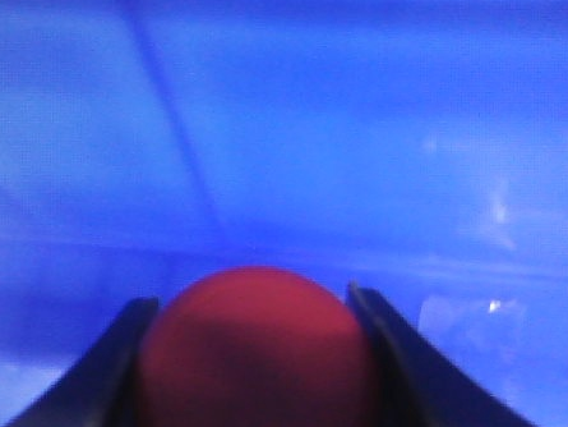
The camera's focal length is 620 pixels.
**Question:** Give me the direct distance from pixel (216, 65) to pixel (165, 371). In millimetres, please. No need to be exact.
**Answer:** ~56 millimetres

**Question:** How far away does pixel (392, 212) sit from the point where this was shot in millimetres? No need to be exact.
**Answer:** ~166 millimetres

**Question:** Estimate how far from the lens pixel (560, 297) is. In millimetres, please. No need to be exact.
**Answer:** ~200 millimetres

**Question:** how far pixel (560, 297) from pixel (392, 212)
In millimetres, please. No need to be exact.
**Answer:** ~70 millimetres

**Question:** Check if pixel (457, 405) is closer to camera than pixel (216, 65).
**Answer:** Yep

**Question:** Which one is more distant from the lens: pixel (351, 409) or pixel (156, 200)?
**Answer:** Pixel (156, 200)

